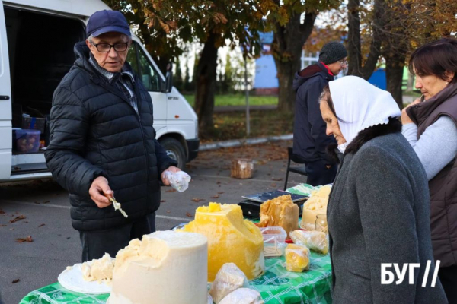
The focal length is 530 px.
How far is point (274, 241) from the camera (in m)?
2.877
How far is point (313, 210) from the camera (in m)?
3.363
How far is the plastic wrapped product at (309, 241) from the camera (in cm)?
294.7
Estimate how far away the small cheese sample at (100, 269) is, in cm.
237.3
